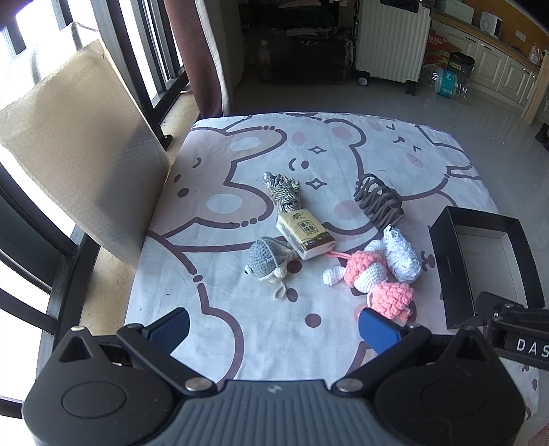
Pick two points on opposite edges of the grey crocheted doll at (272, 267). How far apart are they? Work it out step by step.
True span ~ 5.3 cm
Edge pixels: (248, 259), (287, 272)
Span in the image = sqrt((287 - 248)**2 + (272 - 259)**2) = 41 px
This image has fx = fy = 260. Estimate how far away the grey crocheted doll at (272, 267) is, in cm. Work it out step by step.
Distance from the camera = focal length * true span / span in the image = 260 * 5.3 / 41 = 33.6 cm
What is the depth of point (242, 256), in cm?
39.2
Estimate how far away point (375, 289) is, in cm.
30.9
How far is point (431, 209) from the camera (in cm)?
41.5
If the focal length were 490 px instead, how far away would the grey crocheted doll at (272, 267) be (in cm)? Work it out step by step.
Distance from the camera = focal length * true span / span in the image = 490 * 5.3 / 41 = 63.3 cm
